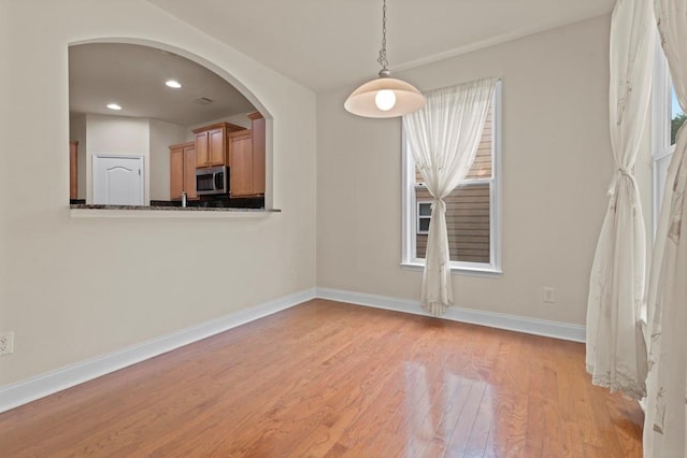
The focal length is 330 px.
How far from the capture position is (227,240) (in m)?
3.22

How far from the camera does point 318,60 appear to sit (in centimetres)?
344

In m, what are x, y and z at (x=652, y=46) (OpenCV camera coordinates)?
(1.70, -1.00, 1.80)

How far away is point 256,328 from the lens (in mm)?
3194

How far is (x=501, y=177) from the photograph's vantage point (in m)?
3.15

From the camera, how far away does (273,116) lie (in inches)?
145

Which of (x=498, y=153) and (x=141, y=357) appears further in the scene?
(x=498, y=153)

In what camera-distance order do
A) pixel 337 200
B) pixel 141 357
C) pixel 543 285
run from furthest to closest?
pixel 337 200, pixel 543 285, pixel 141 357

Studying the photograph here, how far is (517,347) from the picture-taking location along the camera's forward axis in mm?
2704

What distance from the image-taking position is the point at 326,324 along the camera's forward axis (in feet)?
10.9

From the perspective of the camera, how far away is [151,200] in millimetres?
6003

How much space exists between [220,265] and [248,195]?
1599mm

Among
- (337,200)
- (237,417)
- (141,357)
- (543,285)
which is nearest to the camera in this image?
(237,417)

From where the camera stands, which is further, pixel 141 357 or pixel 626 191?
pixel 141 357

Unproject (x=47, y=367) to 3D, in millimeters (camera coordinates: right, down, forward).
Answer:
(-1847, 863, 2042)

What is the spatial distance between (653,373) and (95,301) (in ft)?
9.92

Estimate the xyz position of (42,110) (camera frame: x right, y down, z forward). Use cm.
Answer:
(-184, -73, 200)

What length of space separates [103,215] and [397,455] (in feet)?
7.75

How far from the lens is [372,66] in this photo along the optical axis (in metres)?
3.57

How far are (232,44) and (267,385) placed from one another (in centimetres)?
301

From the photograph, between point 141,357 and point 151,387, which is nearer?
point 151,387

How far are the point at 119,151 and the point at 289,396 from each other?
5.77 m

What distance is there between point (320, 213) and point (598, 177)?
2900 millimetres
